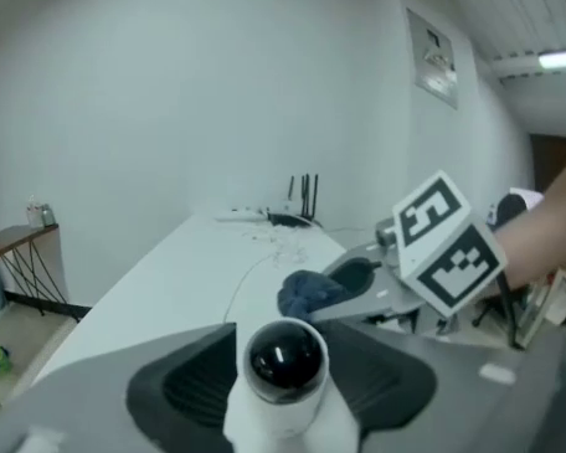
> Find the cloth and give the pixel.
(310, 291)
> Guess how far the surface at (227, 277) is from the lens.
385mm.
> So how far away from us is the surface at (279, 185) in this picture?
968mm.
